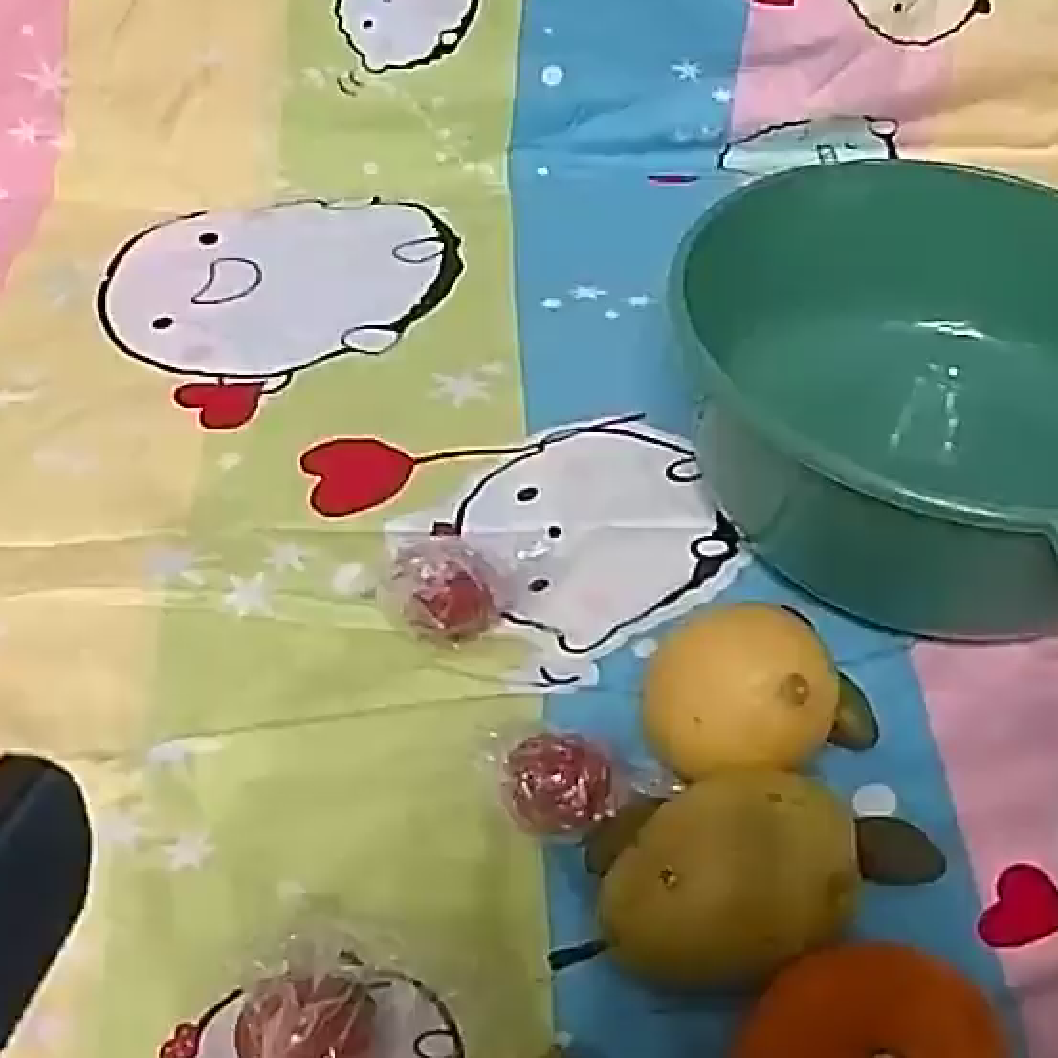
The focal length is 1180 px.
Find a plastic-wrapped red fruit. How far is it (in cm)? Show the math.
Pixel: (563, 781)
Edges: (502, 786), (620, 778)
Span in the image = √((620 - 502)² + (786 - 778)²) = 118 px
Physical span ≈ 3.2 cm
Depth = focal length · physical span / span in the image = 1180 · 3.2 / 118 = 32.0 cm
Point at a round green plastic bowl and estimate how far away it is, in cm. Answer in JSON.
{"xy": [976, 410], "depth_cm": 45.6}
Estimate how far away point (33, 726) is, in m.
0.331
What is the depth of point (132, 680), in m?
0.348
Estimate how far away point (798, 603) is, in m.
0.380
